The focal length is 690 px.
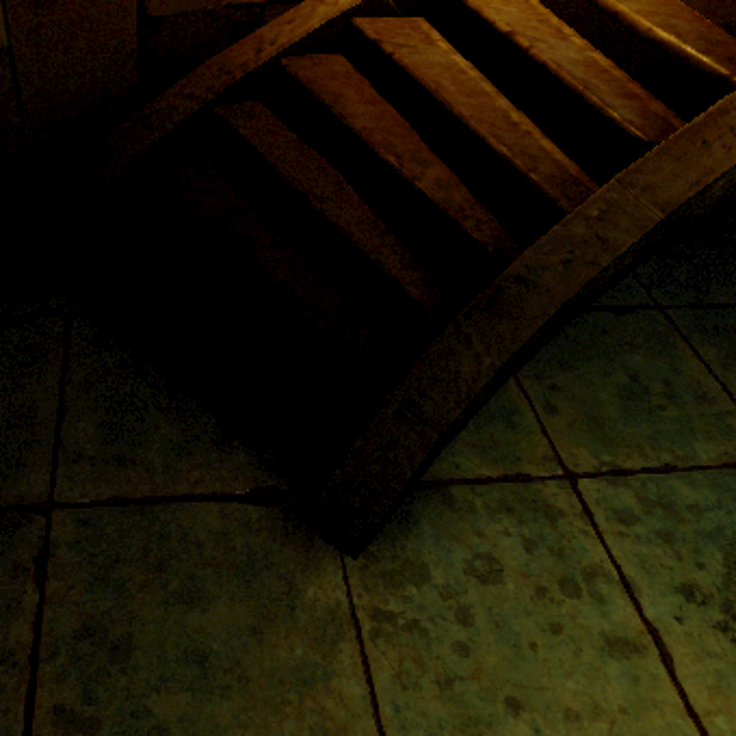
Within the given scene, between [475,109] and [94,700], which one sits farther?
[475,109]

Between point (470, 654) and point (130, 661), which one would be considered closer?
point (130, 661)

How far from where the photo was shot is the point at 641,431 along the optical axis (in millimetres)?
3605

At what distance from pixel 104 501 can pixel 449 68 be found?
104 inches

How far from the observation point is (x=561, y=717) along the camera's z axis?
8.34 feet

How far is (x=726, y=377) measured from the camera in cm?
403

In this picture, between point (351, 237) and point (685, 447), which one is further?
point (685, 447)

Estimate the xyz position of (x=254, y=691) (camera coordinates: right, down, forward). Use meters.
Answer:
(-0.40, 1.08, 2.34)

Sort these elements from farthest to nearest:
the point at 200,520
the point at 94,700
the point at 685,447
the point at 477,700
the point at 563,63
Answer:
the point at 685,447, the point at 563,63, the point at 200,520, the point at 477,700, the point at 94,700

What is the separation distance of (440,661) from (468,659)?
11cm

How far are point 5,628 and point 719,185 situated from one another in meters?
2.82

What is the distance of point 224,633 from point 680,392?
105 inches

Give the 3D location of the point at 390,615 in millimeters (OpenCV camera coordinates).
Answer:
(62, 910, 2641)

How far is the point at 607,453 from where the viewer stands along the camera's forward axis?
3.45 m

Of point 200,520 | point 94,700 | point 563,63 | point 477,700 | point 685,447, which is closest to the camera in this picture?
point 94,700

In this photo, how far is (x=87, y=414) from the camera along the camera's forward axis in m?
2.94

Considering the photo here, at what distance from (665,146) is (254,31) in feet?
7.89

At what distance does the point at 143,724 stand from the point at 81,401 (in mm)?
1393

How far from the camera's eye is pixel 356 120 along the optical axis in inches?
135

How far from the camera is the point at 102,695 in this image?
2.20 m

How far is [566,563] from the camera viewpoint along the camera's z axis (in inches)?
117

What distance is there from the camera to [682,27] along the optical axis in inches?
116

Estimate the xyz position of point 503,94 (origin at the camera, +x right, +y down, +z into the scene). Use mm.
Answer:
(618, -1313, 3384)
